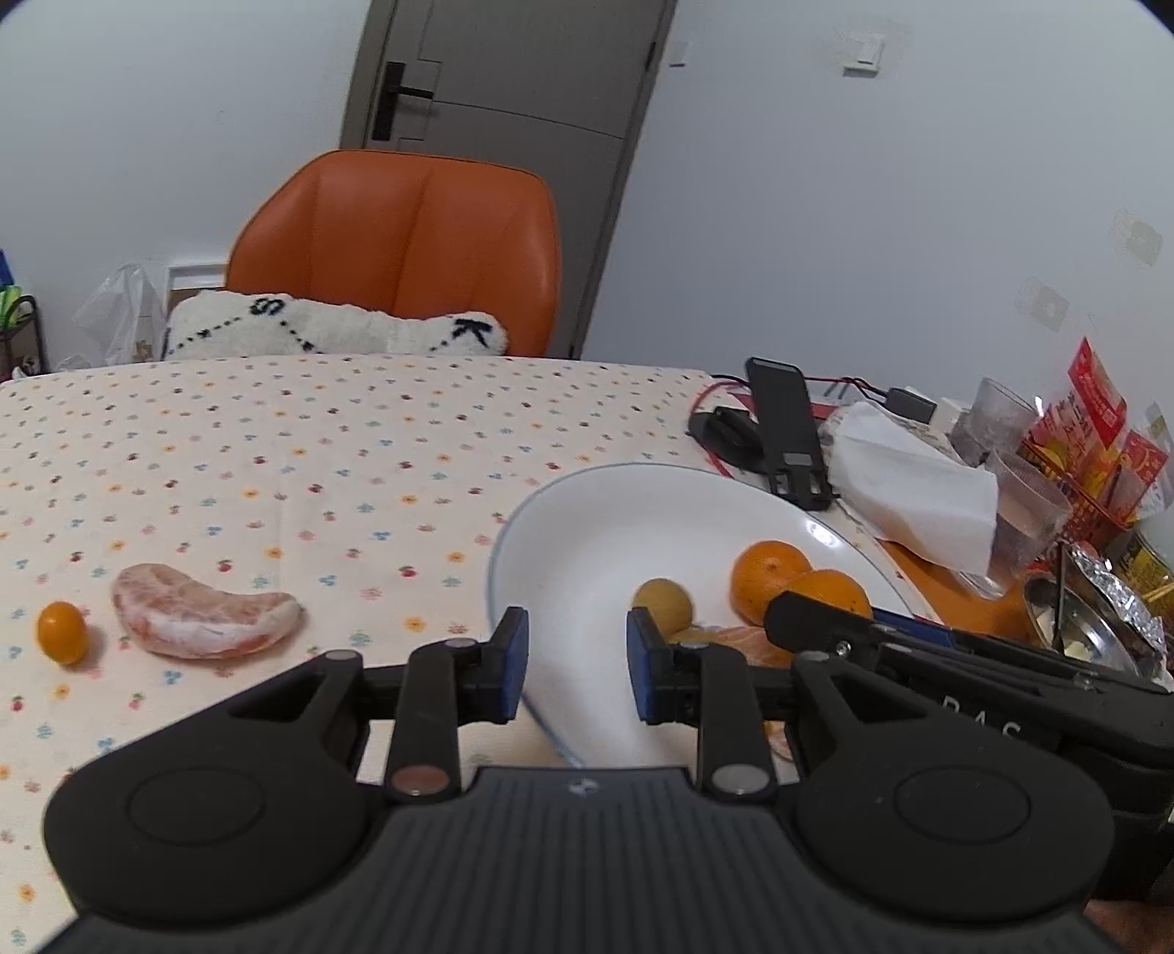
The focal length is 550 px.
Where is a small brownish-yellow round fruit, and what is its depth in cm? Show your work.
Location: (670, 607)
Edge pixels: (643, 584), (687, 627)
Apparent span = √((687 − 643)² + (627 − 584)²) = 62 px
Real span ≈ 2.7 cm
Distance = focal length × real span ÷ apparent span = 550 × 2.7 ÷ 62 = 24.0 cm
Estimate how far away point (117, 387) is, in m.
0.30
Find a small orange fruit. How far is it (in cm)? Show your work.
Location: (768, 564)
Edge pixels: (734, 608), (790, 545)
Apparent span = √((790 − 734)² + (608 − 545)²) = 84 px
Real span ≈ 4.1 cm
Distance = focal length × real span ÷ apparent span = 550 × 4.1 ÷ 84 = 26.8 cm
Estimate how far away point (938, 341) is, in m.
0.75
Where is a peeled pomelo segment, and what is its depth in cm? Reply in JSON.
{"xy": [181, 617], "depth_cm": 16.0}
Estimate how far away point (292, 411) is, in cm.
32.9
